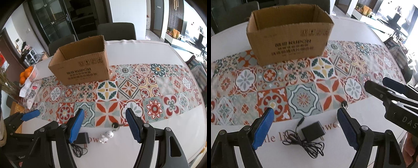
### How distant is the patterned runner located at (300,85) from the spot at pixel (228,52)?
Roughly 376 mm.

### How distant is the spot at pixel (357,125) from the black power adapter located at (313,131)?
Roughly 168 mm.

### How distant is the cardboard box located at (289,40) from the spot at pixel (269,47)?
Roughly 60 mm.

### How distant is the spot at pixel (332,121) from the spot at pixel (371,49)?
Roughly 455 mm.

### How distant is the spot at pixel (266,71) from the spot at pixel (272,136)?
Roughly 204 mm.

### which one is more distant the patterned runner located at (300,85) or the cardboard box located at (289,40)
The patterned runner.

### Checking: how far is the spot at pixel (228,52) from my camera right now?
Roughly 285 mm.

